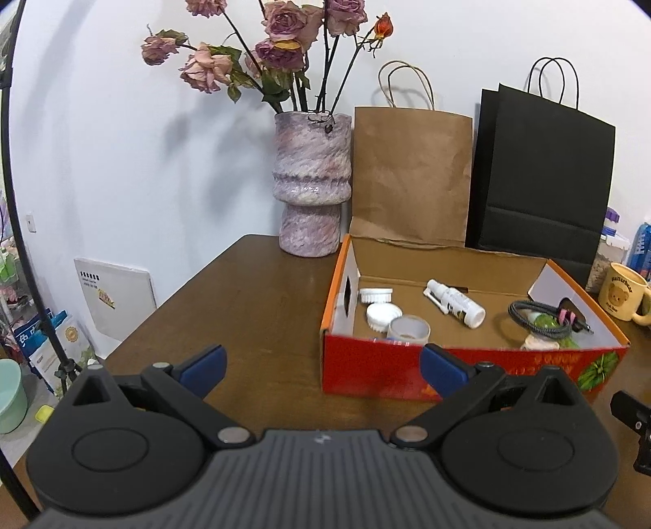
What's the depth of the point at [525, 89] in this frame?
about 40.6 centimetres

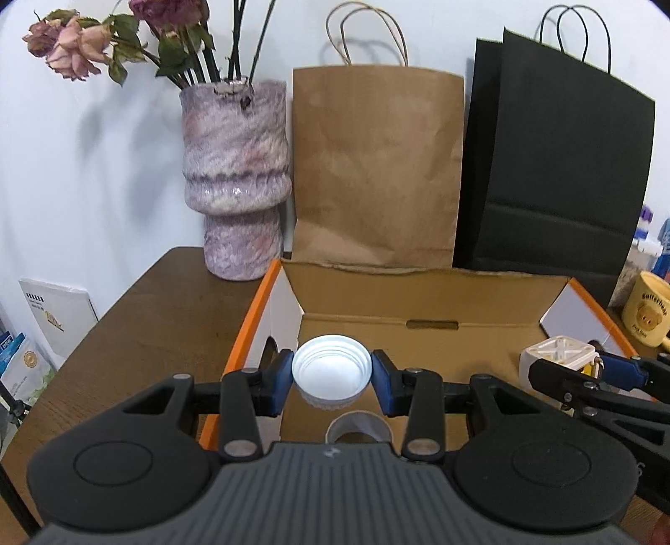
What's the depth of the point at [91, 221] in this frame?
about 50.4 centimetres

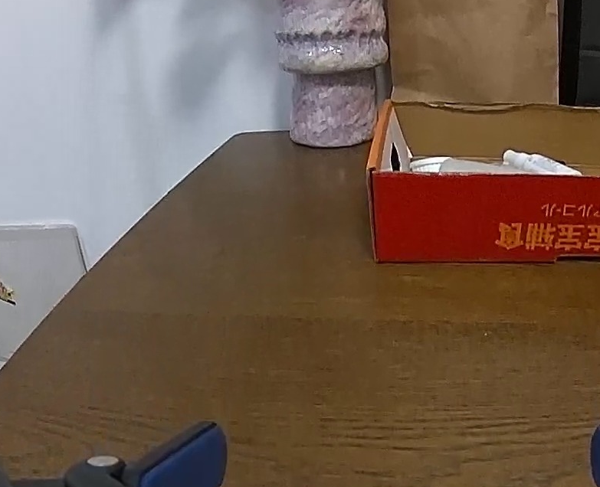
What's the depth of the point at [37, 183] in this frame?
about 97.3 centimetres

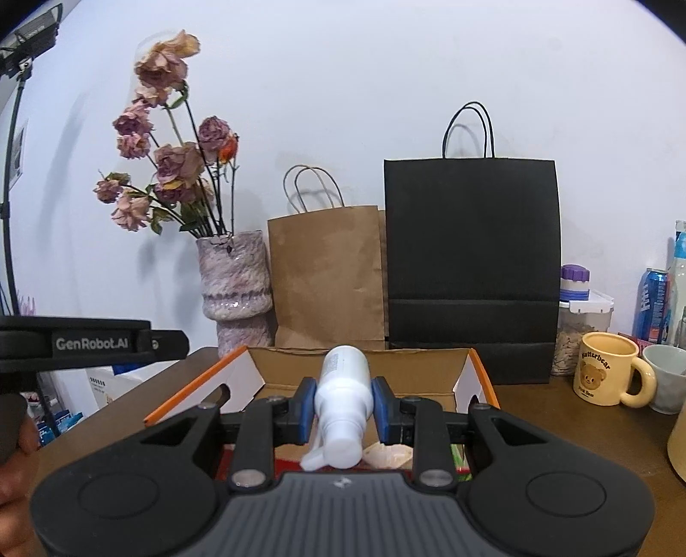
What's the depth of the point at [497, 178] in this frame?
about 37.6 centimetres

